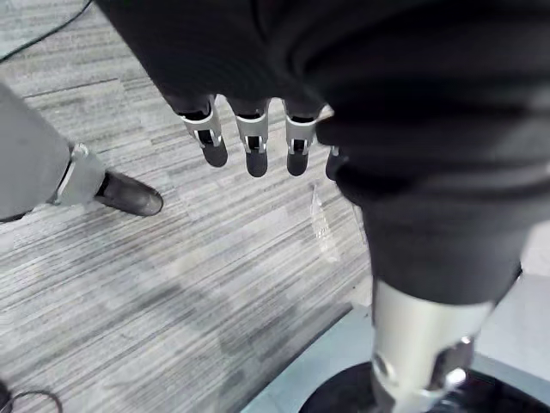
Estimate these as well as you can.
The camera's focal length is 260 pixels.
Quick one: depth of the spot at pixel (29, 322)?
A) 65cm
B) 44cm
B
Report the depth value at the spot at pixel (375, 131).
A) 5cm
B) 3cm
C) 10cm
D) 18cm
A
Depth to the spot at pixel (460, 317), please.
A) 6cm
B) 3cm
A
